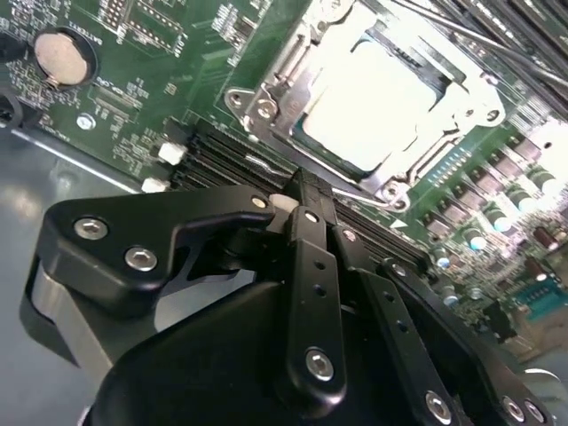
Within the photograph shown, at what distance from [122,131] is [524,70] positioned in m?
0.174

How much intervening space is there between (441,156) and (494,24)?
54 mm

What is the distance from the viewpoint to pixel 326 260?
0.099 m

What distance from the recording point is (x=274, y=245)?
116mm

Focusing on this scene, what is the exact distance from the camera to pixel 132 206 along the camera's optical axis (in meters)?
0.085

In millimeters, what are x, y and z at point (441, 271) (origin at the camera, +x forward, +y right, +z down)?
(206, 94, 36)

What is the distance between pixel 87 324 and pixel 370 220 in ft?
0.480

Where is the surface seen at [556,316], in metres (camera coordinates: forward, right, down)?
(0.199, 0.157, 0.061)

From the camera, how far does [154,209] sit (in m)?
0.088

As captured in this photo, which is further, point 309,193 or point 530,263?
point 530,263

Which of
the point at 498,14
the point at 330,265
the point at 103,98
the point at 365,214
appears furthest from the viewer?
the point at 365,214

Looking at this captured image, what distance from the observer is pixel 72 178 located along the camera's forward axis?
0.161 meters

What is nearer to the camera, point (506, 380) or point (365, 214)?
point (506, 380)

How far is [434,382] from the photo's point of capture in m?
0.073

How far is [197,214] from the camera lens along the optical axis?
95mm

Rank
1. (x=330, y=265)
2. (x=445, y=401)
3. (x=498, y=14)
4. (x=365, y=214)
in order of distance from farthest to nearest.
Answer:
(x=365, y=214) → (x=498, y=14) → (x=330, y=265) → (x=445, y=401)

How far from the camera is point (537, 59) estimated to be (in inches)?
5.36

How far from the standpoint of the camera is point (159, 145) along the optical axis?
0.546ft

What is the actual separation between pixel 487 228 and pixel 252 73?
144 millimetres

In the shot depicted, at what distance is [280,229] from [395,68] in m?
0.076

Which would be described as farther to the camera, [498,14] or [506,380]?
[498,14]

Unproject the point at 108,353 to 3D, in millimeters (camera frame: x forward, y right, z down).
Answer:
(64, -32, 26)

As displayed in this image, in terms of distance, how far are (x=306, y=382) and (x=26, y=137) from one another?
16.8cm
